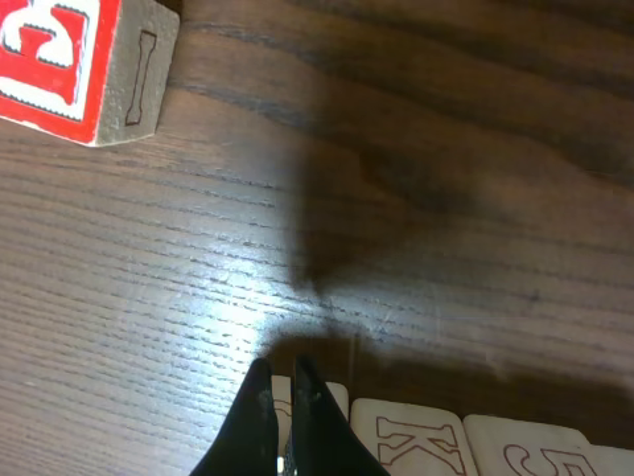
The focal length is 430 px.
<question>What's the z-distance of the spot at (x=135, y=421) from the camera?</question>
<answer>~5.3 in</answer>
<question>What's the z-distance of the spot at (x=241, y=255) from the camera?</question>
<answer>~4.5 in</answer>
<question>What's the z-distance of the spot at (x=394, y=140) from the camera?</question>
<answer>~4.1 in</answer>
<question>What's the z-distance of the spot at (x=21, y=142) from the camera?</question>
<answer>~4.4 in</answer>
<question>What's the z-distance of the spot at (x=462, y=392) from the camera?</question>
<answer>~4.7 in</answer>
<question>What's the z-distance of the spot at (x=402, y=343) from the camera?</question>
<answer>~4.7 in</answer>
